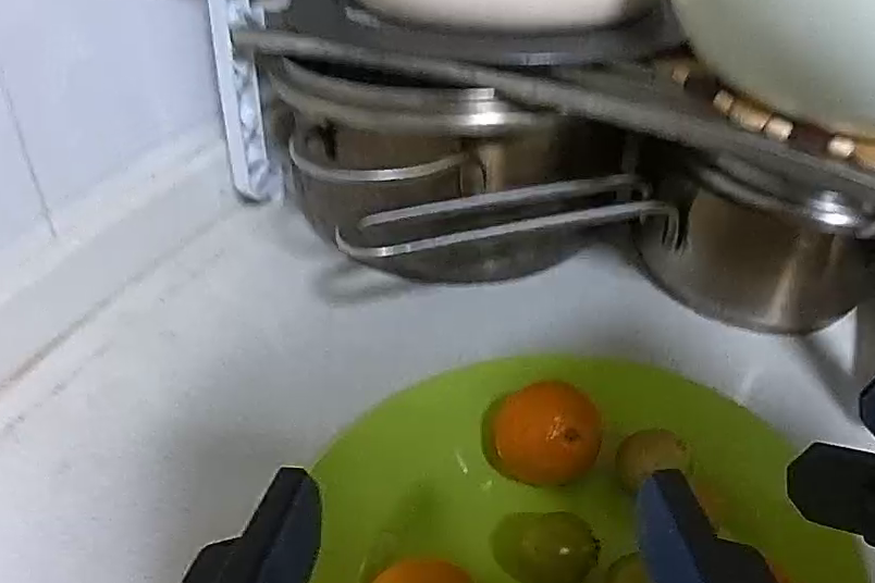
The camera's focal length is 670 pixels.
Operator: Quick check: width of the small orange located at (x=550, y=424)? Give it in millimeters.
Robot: about 42 mm
